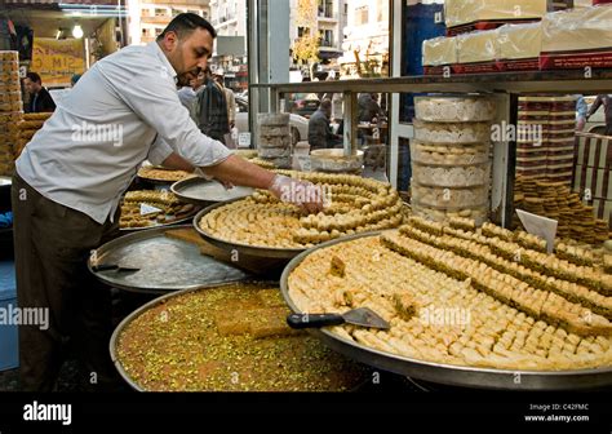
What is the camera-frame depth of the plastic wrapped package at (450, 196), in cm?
247.3
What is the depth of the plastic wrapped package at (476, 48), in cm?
220.3
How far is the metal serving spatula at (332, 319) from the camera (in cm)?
149.8
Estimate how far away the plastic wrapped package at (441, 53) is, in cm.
245.5
